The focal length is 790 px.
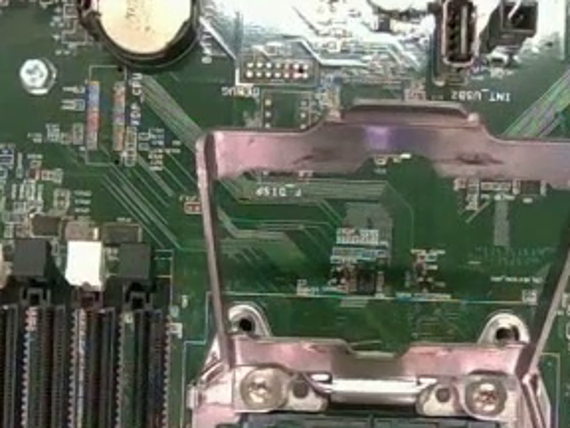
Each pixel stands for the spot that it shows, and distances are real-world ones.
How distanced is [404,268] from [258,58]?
0.182ft

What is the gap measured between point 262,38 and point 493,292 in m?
0.074

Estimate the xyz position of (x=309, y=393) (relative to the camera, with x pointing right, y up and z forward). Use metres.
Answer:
(0.005, -0.037, 0.161)

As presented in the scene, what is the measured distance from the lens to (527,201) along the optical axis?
16.3cm

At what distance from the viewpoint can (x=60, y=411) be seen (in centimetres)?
16.7

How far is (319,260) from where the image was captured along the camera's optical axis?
0.553 feet

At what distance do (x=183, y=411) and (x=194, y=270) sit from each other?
3.0 centimetres

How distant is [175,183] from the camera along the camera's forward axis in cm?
17.1

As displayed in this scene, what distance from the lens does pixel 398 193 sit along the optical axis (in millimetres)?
168

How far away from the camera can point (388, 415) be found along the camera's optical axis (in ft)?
0.529

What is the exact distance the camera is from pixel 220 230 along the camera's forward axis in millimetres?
170

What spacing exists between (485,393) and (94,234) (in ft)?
0.295

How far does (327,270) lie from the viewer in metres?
0.168

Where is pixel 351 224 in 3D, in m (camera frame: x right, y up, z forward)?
(0.014, -0.002, 0.169)

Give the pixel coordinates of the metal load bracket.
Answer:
(390, 145)
